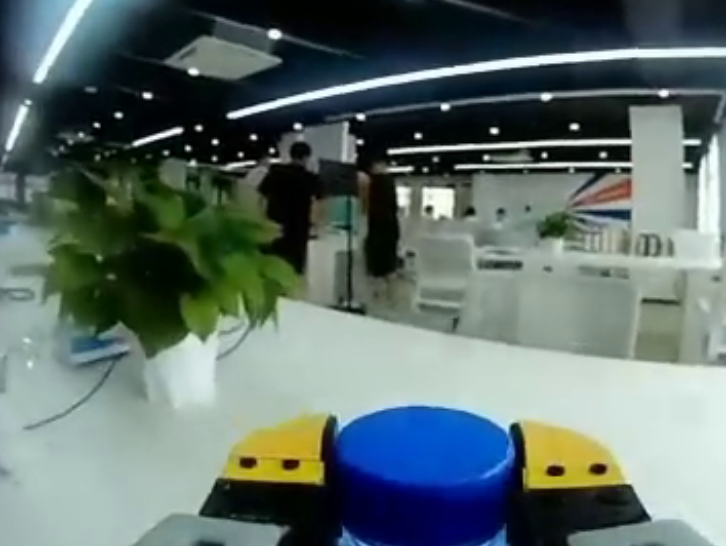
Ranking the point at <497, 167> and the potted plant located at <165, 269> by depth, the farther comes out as the point at <497, 167>.
